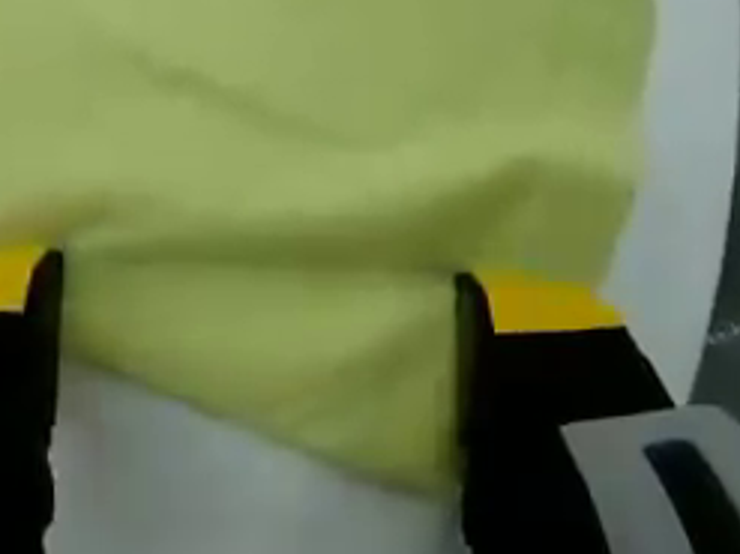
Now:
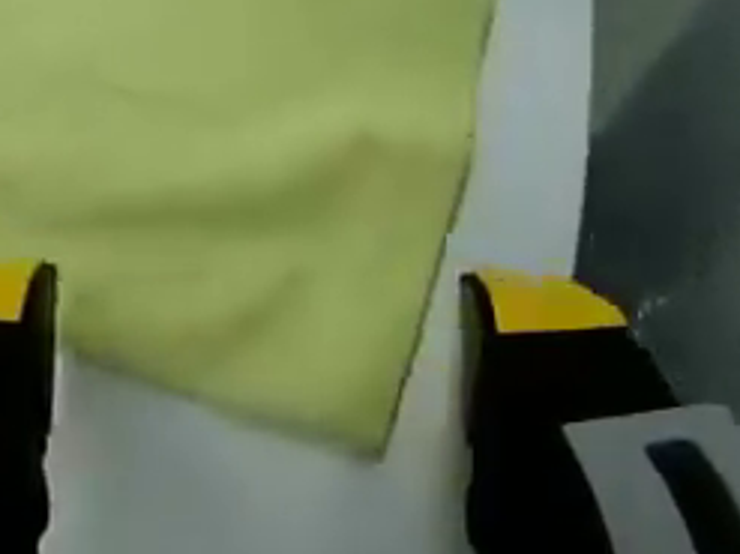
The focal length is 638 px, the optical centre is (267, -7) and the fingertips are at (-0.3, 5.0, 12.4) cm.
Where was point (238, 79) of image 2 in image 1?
[371, 102]
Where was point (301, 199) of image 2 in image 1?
[437, 250]
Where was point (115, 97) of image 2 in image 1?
[222, 111]
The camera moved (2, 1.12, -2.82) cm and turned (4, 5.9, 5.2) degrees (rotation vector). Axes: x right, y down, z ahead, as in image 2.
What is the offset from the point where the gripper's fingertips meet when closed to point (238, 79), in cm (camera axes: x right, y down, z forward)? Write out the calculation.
Match in image 1: (371, 102)
Lens distortion: small
Without the rotation = (371, 102) rotated by (-4, -5.9, -5.2) degrees = (317, 140)
Parallax in x = 317 - 238 = 79 px
Pixels from centre = 317 - 267 = 50 px
Depth = (focal length × move right - pixels from centre × move ahead) / parallax = (638 × 2 - 50 × (-2.82)) / 79 = (1276 - (-141)) / 79 = 1417 / 79 = 17.9 cm
Right of the camera = (x - centre x) × depth / focal length = (238 - 267) × 17.9 / 638 = -0.8 cm
Down from the camera = (y - centre y) × depth / focal length = (79 - (-7)) × 17.9 / 638 = 2.4 cm
Offset = (right, down, depth) - fingertips = (-0.8, 2.4, 17.9) - (-0.3, 5.0, 12.4) = (-0.5, -2.6, 5.5) cm
Between the fingers? no
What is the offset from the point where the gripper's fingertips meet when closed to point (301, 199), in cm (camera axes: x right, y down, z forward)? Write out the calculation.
Match in image 1: (437, 250)
Lens distortion: too large to triangulate
Depth ≈ 15.2 cm
Right of the camera ≈ 0.8 cm
Down from the camera ≈ 5.1 cm
Offset = (right, down, depth) - fingertips = (0.8, 5.1, 15.2) - (-0.3, 5.0, 12.4) = (1.1, 0.1, 2.8) cm
Between the fingers? no
